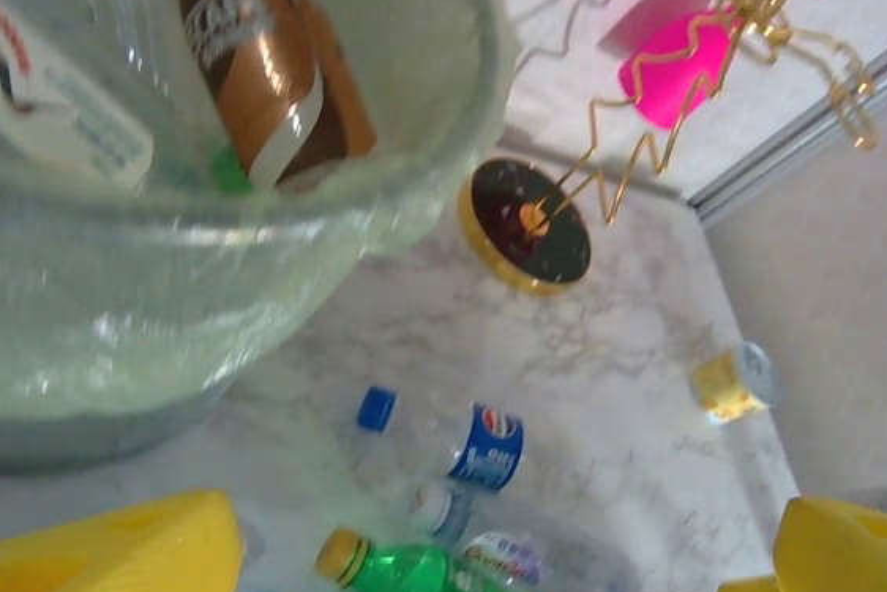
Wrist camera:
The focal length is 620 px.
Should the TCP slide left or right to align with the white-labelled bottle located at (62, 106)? Going by the photo, left.
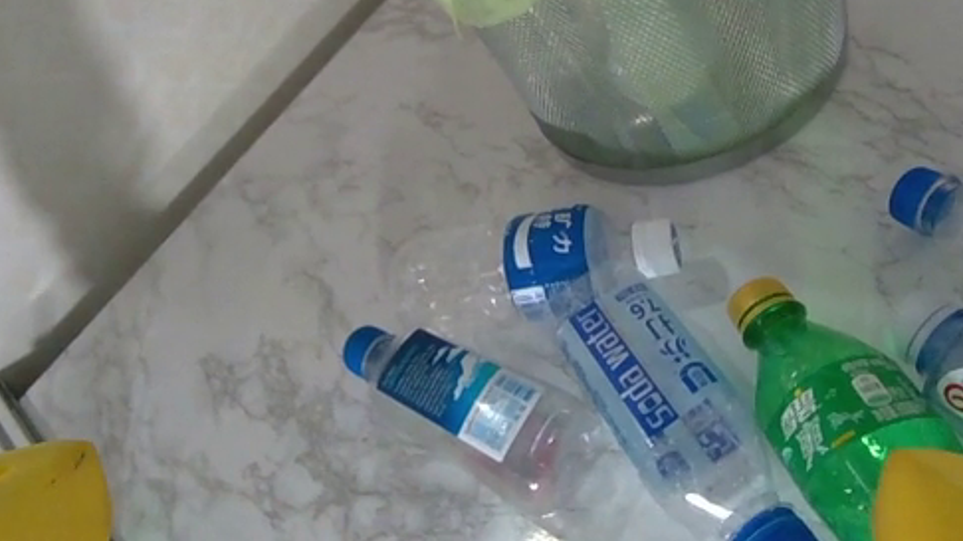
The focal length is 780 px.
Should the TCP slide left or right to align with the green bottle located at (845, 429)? Going by the photo, right.
